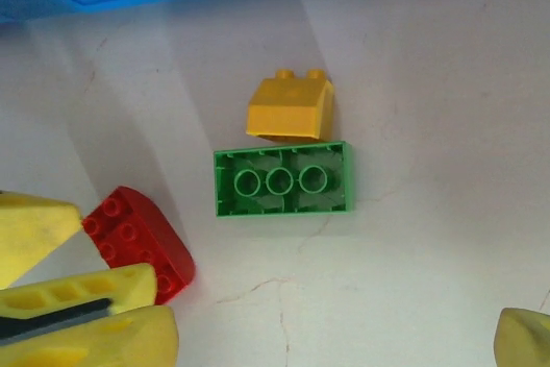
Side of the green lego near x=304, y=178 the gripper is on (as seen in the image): right
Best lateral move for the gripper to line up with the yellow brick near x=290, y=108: left.
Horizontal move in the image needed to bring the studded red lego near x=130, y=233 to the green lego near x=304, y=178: right.
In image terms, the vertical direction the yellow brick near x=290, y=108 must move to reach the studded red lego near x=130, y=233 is down.
